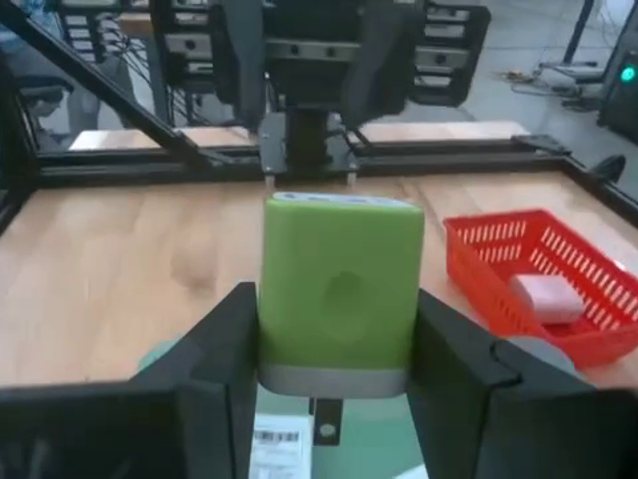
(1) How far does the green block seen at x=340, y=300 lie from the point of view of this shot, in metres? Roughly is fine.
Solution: 0.09m
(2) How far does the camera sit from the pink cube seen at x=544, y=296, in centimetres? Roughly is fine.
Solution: 37cm
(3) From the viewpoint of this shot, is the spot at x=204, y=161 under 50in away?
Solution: Yes
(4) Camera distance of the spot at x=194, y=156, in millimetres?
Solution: 546mm
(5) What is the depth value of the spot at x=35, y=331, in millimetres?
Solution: 343mm
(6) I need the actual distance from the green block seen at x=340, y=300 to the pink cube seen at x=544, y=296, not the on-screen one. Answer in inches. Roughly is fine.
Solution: 13in
